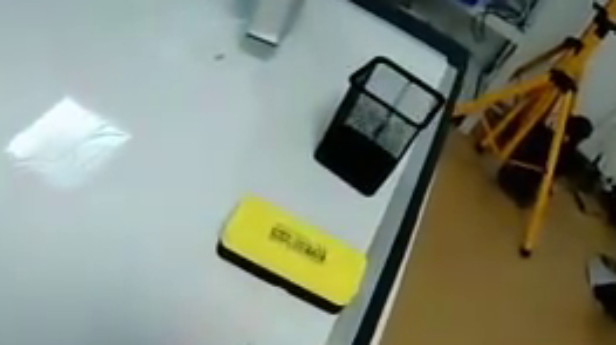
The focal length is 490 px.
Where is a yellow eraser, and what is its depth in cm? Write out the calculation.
Position in the image: (270, 242)
Opposite edges: (230, 221), (356, 289)
Size in the image = √((356 - 230)² + (289 - 221)²) = 143 px
Physical size ≈ 10.7 cm
Distance = focal length × physical size / size in the image = 490 × 10.7 / 143 = 36.7 cm
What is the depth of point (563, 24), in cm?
205.5
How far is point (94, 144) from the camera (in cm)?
39.0
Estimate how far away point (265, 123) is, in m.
0.48
